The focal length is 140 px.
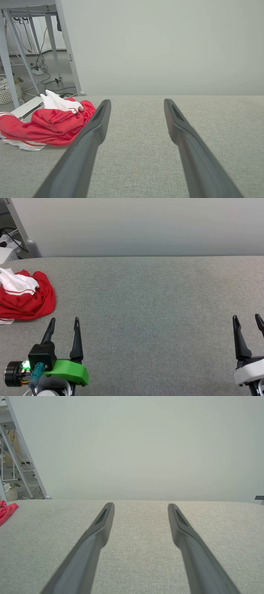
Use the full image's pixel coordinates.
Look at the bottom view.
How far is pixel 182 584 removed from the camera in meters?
0.21

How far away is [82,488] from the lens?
771 millimetres

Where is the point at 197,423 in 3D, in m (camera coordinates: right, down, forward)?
(0.244, -0.267, 0.490)

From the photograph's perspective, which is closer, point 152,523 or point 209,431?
point 152,523

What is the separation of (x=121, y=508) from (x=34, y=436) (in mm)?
627

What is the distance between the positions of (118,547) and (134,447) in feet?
1.45

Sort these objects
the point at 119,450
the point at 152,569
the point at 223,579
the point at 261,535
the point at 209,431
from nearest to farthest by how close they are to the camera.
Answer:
the point at 223,579, the point at 152,569, the point at 261,535, the point at 209,431, the point at 119,450

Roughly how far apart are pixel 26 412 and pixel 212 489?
3.094 feet

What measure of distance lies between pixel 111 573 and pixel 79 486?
61.7cm

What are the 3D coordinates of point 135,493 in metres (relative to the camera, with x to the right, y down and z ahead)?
(0.017, -0.008, 0.702)

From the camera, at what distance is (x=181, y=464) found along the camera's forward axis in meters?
0.58

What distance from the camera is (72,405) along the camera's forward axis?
1.862 ft

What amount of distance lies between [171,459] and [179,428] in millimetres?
123

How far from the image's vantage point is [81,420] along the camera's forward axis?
1.930ft

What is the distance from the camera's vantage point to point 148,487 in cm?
66.9

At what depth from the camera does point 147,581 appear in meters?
0.22

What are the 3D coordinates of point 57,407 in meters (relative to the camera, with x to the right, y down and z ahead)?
(-0.327, -0.384, 0.586)

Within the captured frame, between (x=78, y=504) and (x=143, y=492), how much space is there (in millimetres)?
323

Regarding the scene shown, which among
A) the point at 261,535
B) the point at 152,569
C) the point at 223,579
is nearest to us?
the point at 223,579

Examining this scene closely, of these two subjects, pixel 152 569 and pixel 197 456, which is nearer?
pixel 152 569

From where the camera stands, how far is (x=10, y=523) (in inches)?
15.99

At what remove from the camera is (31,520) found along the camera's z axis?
40.8cm

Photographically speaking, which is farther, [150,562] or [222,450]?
[222,450]
